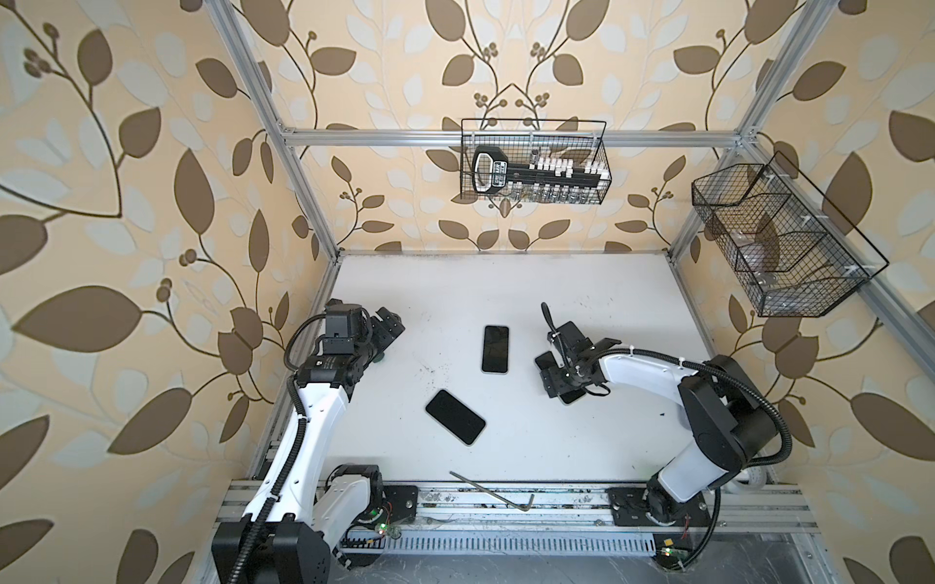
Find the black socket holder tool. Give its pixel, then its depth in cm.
(547, 179), 84.6 cm
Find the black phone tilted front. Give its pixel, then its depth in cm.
(458, 418), 86.9 cm
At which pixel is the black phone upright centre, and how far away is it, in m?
(495, 347), 0.987 m
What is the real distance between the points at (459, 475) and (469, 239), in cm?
72.9
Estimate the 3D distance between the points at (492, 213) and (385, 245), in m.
0.392
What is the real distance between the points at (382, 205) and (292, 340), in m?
0.554
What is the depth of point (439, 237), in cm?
121.7
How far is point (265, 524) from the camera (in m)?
0.391
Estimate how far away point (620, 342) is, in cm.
67.2
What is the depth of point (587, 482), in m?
0.786
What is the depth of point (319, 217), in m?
1.139
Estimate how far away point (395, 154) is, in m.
0.984
